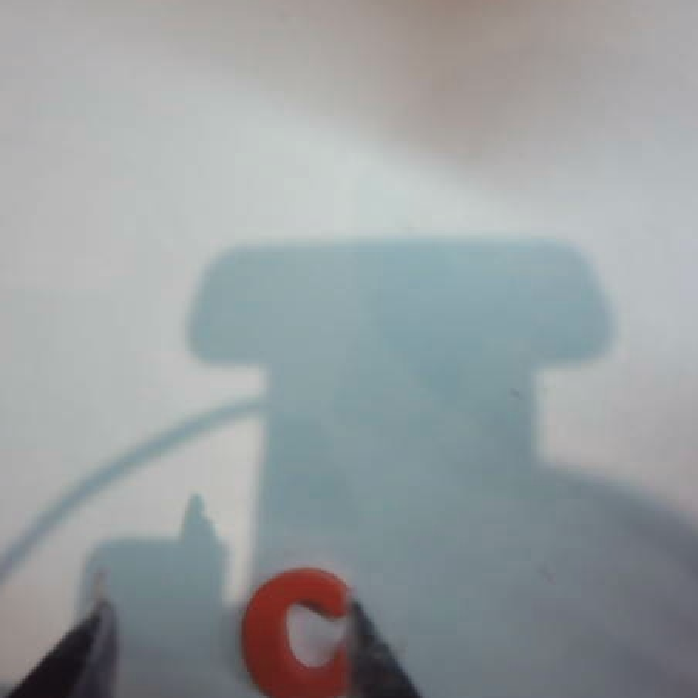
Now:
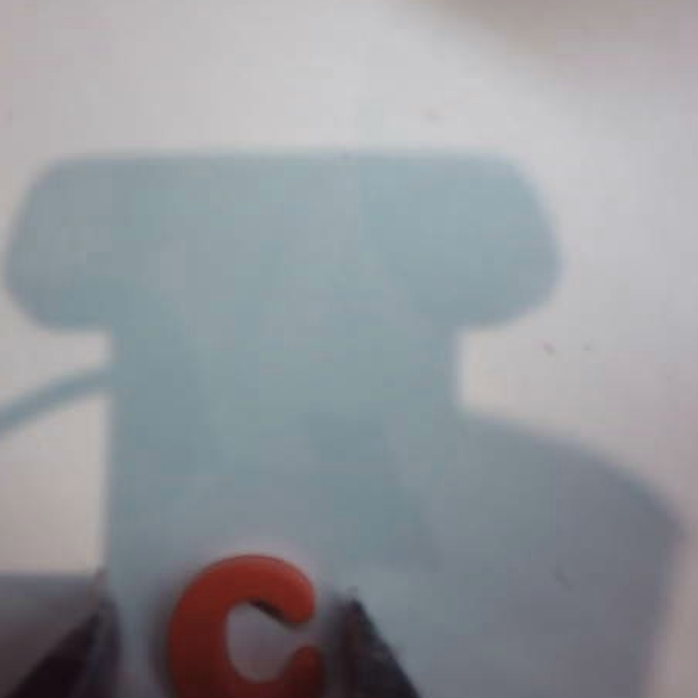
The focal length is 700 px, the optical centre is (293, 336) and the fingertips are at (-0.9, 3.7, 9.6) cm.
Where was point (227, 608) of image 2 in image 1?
[285, 608]
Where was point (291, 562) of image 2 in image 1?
[333, 573]
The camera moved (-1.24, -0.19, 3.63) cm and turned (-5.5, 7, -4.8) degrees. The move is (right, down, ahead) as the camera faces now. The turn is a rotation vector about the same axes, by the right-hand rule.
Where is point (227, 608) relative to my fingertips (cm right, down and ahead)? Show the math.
Match in image 1: (285, 608)
Lens distortion: small
Corrected for the turn = (285, 608) rotated by (5.5, -7, 4.8) degrees = (181, 531)
Shift in y = 531 - 608 = -77 px
Pixels from centre = 531 - 336 = 195 px
Depth = (focal length * move down - pixels from centre * move ahead) / shift = (700 * (-0.19) - 195 * 3.63) / (-77) = (-133 - 707.85) / (-77) = -840.85 / (-77) = 10.9 cm
Right of the camera = (x - centre x) * depth / focal length = (227 - 293) * 10.9 / 700 = -1.0 cm
Down from the camera = (y - centre y) * depth / focal length = (608 - 336) * 10.9 / 700 = 4.2 cm
Offset = (right, down, depth) - fingertips = (-1.0, 4.2, 10.9) - (-0.9, 3.7, 9.6) = (-0.1, 0.5, 1.3) cm
If I closed now, would that point be between the fingertips? maybe
